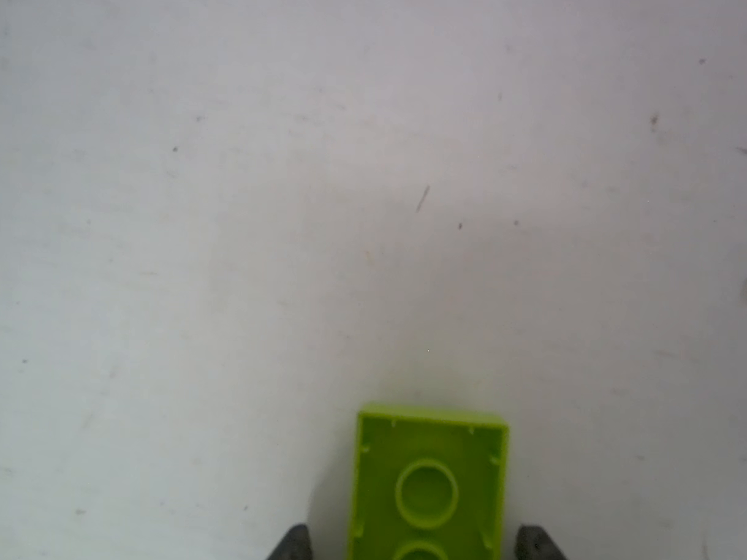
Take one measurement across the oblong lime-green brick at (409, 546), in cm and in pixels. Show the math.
Real size ≈ 3.1 cm
Endpoints: (348, 541), (499, 554)
Apparent size = sqrt((499 - 348)^2 + (554 - 541)^2) = 152 px
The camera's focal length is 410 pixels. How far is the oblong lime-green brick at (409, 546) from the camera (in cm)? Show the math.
Depth = focal length * real size / apparent size = 410 * 3.1 / 152 = 8.4 cm
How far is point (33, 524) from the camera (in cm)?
9.3
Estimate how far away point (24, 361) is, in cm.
9.4
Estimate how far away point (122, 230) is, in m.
0.094
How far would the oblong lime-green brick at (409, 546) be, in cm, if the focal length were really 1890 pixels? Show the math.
Depth = focal length * real size / apparent size = 1890 * 3.1 / 152 = 38.5 cm
